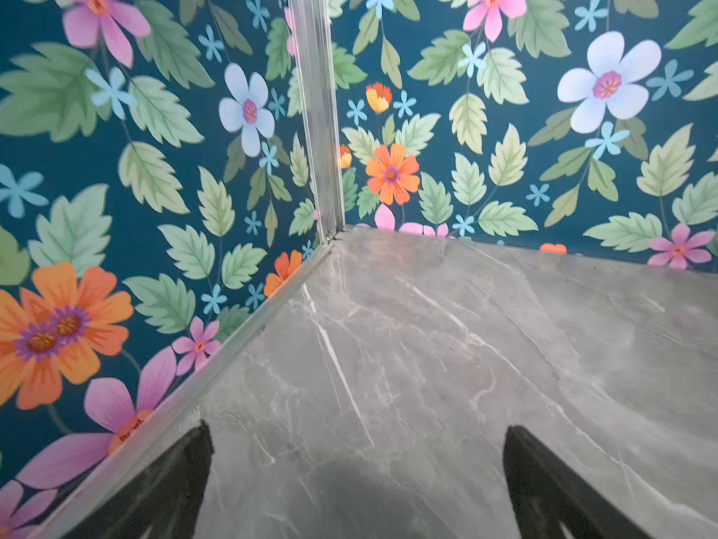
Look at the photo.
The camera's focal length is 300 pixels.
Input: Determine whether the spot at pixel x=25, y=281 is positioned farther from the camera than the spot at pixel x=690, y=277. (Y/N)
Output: N
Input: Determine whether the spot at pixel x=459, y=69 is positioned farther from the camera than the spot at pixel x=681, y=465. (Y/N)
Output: Y
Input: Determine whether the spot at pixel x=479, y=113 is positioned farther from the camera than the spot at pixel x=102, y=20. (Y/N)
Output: Y
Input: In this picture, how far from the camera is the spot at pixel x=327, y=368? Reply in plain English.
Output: 27.5 centimetres, roughly.
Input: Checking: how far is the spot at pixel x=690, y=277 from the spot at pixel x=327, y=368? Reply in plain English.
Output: About 43.1 centimetres, straight-line.
